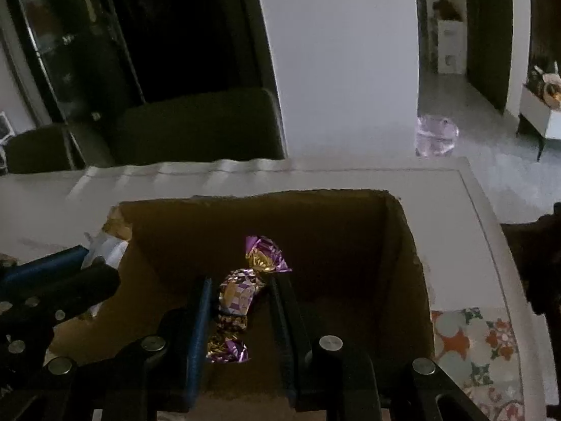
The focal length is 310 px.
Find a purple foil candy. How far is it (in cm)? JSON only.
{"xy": [262, 253], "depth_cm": 12.9}
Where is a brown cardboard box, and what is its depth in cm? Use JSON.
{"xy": [347, 244], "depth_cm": 24.2}
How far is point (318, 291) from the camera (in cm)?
29.0
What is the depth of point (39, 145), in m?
0.755
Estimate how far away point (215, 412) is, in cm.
24.0
